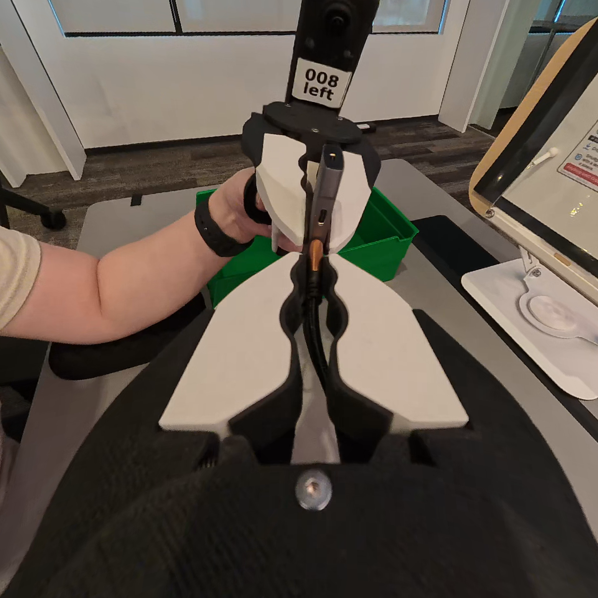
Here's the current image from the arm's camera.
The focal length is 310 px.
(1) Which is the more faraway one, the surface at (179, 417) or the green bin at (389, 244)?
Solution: The green bin at (389, 244).
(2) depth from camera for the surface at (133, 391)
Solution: Around 7.5 centimetres.
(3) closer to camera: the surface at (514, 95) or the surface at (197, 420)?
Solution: The surface at (197, 420).
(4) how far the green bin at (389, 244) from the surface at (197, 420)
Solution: Around 38.7 centimetres.
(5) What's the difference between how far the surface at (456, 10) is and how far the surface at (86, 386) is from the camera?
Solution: Around 201.6 centimetres.
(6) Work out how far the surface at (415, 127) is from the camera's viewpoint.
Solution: Around 295.8 centimetres.
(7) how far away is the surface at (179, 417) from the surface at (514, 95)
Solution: Around 457.1 centimetres.
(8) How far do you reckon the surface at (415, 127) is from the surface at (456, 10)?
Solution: Around 95.7 centimetres.
